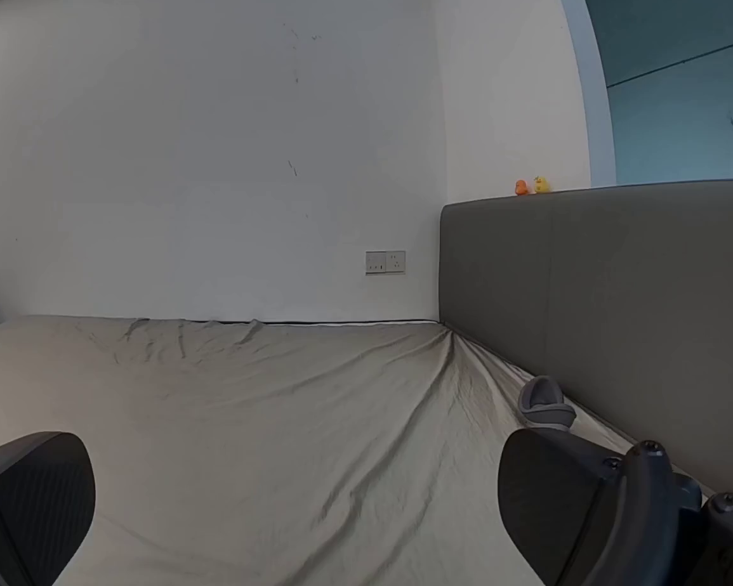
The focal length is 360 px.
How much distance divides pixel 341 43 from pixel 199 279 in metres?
1.207

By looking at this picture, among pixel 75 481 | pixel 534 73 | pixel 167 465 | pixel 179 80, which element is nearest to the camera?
pixel 75 481

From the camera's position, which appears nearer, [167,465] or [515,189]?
[167,465]

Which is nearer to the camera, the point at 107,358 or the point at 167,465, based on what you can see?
the point at 167,465

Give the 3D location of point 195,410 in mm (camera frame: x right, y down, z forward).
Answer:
(-374, 275, 724)

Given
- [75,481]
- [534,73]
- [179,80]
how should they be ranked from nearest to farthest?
[75,481]
[534,73]
[179,80]

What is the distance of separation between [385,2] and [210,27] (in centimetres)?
81.9

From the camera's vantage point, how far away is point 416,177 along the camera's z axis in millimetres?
1500

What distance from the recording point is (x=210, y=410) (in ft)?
2.397

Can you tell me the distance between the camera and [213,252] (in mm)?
1369

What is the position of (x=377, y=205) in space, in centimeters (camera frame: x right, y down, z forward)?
(5.1, -36.6, 148.6)

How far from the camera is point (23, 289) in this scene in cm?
116.9

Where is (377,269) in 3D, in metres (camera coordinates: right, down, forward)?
(0.050, -0.101, 1.539)

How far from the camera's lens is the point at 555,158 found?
87.4 cm

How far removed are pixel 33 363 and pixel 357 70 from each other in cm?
166.7

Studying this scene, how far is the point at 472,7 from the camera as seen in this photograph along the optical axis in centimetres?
107.4

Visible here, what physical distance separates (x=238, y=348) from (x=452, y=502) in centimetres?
86.0

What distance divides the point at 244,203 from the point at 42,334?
100.1cm

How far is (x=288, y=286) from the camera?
1465 millimetres

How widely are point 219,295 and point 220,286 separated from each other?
4.1cm

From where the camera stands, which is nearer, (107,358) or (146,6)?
(107,358)

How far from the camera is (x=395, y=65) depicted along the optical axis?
138.7 centimetres

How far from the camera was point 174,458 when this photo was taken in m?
0.547
